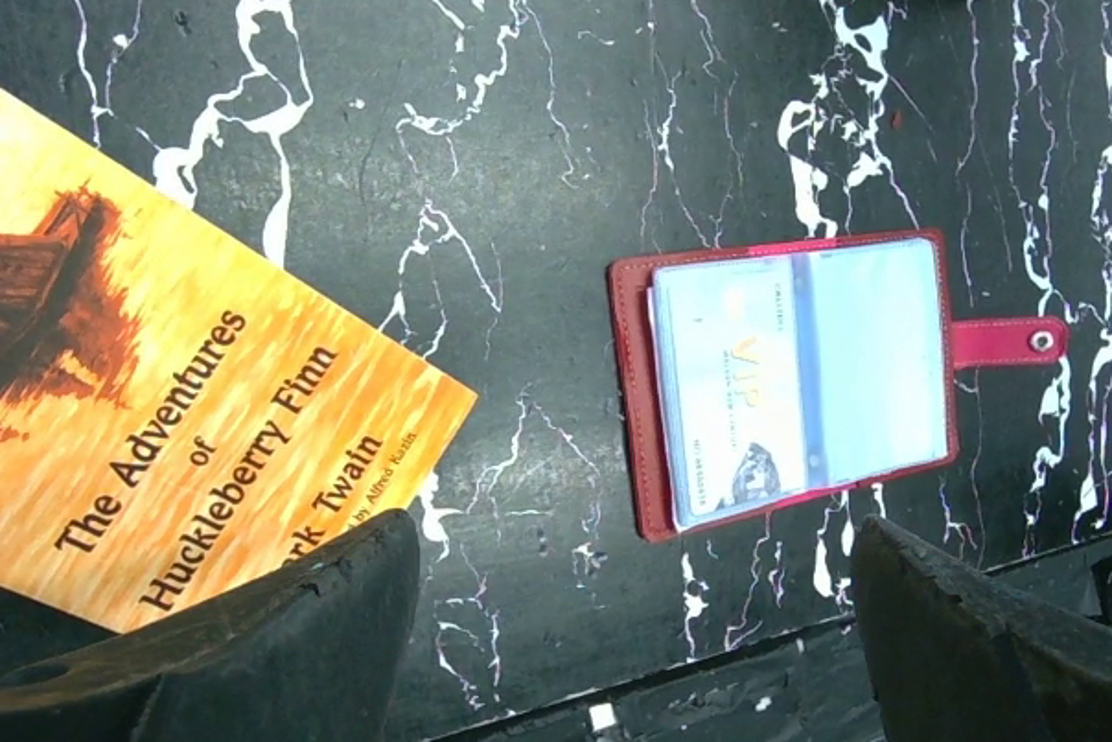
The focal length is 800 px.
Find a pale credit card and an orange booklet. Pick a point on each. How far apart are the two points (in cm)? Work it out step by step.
Pale credit card: at (726, 301), depth ≈ 29.3 cm
Orange booklet: at (151, 418), depth ≈ 20.7 cm
Gap across the image ≈ 16.6 cm
Depth gap = 29.3 - 20.7 = 8.6 cm
Straight-line distance = sqrt(gap across the image^2 + depth gap^2) = sqrt(16.6^2 + 8.6^2) = 18.7 cm
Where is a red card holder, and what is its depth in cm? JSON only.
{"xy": [993, 341], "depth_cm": 36.0}
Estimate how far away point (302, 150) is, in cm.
23.4
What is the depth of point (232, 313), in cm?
21.2
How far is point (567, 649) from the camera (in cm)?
29.2
